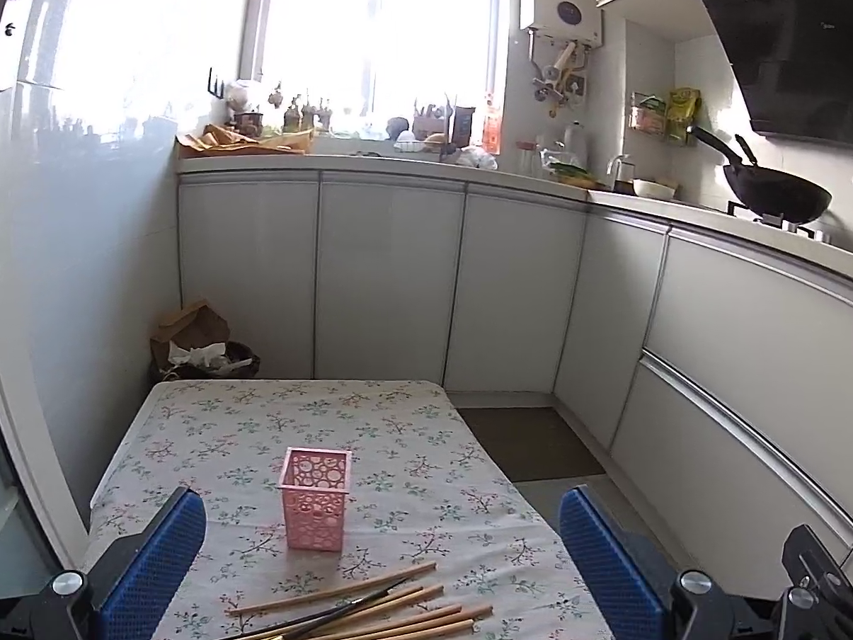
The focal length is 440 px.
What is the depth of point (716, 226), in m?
0.657
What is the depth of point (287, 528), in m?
0.467
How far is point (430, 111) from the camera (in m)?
1.485
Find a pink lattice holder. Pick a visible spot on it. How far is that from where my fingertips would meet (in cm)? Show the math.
Where the fingertips would meet: at (384, 485), depth ~ 13.1 cm
Pink lattice holder: at (304, 493), depth ~ 44.6 cm
Ahead = object depth - fingertip depth = 44.6 - 13.1 = 31.5 cm
Right of the fingertips ~ -8.5 cm
Down from the fingertips ~ 9.5 cm
Total distance = sqrt(ahead**2 + right**2 + down**2) = sqrt(31.5**2 + (-8.5)**2 + 9.5**2) = 34.0 cm
